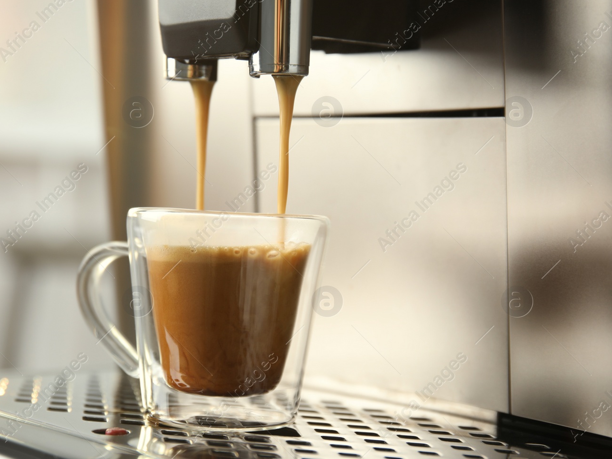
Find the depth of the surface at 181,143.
~465 mm

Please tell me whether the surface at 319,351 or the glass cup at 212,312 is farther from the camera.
the surface at 319,351

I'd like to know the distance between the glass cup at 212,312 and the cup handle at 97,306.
~62 mm

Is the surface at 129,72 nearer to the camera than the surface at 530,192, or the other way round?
the surface at 530,192

